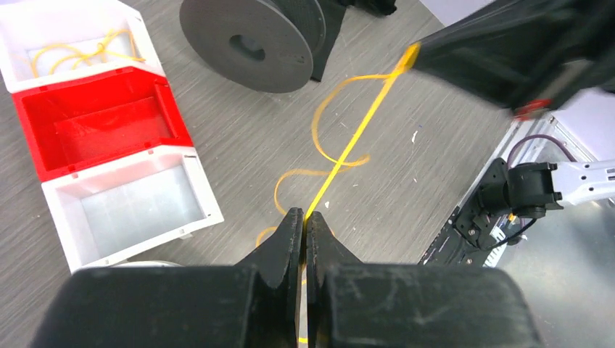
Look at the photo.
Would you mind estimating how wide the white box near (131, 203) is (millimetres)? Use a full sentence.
The physical width of the white box near (131, 203) comes out to 120 millimeters.
